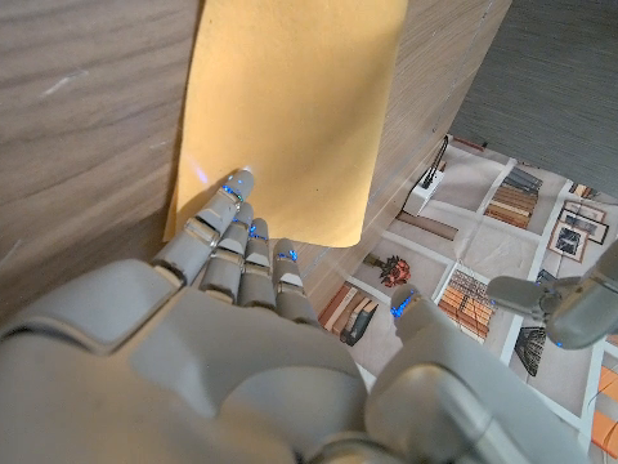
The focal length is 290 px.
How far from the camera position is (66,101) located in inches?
2.74

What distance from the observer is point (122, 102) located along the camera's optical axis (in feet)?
0.268

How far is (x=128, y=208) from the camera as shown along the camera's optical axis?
98 millimetres

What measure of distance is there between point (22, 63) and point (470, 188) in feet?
5.408

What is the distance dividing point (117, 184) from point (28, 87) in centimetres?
3.3

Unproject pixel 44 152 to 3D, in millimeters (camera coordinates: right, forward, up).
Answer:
(-71, 70, 20)

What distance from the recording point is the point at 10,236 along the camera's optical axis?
0.071 meters

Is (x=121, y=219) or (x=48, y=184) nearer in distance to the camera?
(x=48, y=184)

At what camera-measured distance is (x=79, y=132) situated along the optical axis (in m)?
0.075

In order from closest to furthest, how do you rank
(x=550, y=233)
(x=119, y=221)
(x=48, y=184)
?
1. (x=48, y=184)
2. (x=119, y=221)
3. (x=550, y=233)

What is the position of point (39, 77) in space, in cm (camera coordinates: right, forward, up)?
(-6.5, 6.3, 3.4)

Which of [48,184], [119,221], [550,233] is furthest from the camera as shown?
[550,233]

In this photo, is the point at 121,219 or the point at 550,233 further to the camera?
the point at 550,233

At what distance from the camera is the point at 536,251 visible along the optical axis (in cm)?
125.6

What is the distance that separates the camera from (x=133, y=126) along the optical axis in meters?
0.087

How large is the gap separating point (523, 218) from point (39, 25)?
1.595 meters

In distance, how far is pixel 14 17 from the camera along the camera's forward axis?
56mm

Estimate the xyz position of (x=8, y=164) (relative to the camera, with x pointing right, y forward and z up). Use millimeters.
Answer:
(-76, 65, 16)

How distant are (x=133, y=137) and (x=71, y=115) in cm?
1.8

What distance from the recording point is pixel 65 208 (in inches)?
3.13

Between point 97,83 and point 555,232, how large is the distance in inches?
62.52

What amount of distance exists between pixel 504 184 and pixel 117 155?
165.1cm

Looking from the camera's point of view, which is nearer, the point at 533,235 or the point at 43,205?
the point at 43,205
